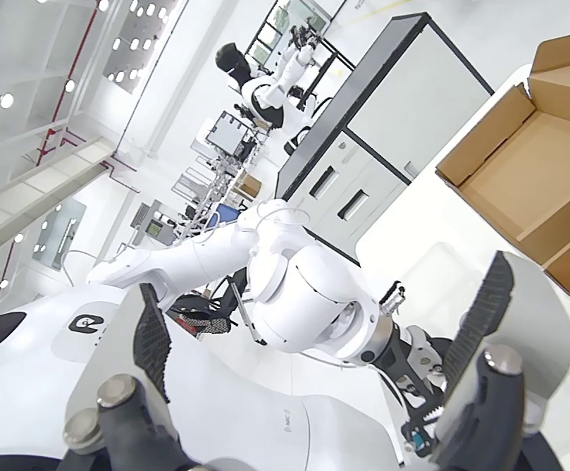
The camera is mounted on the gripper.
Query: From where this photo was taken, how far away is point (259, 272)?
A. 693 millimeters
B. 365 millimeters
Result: B. 365 millimeters
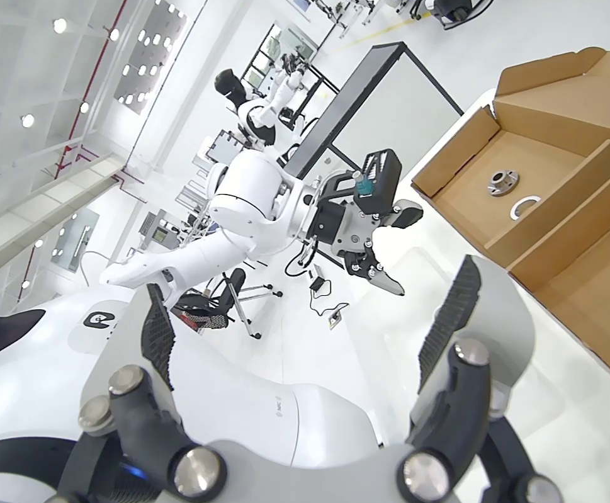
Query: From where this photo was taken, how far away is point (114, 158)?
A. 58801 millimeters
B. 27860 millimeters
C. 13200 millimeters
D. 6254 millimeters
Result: D. 6254 millimeters
